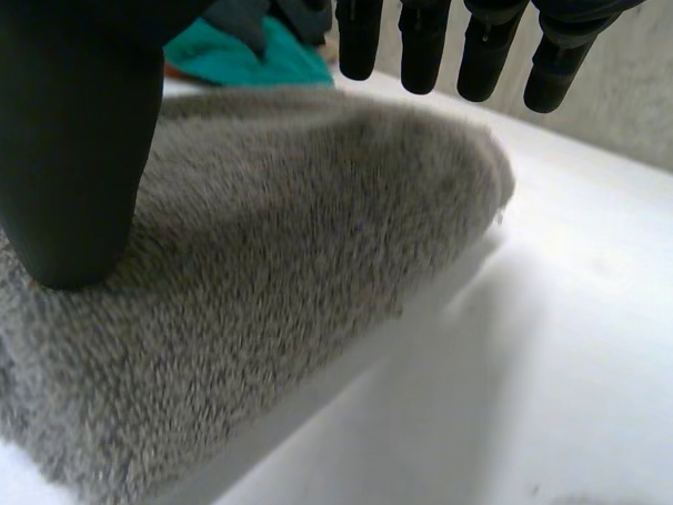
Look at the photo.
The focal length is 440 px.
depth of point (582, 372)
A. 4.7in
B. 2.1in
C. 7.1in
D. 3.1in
C.

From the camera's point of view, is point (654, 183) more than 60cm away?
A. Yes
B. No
B.

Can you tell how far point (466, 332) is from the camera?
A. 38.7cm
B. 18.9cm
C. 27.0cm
B.

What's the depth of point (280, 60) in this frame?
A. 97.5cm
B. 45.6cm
B.

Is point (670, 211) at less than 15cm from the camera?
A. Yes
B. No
B.

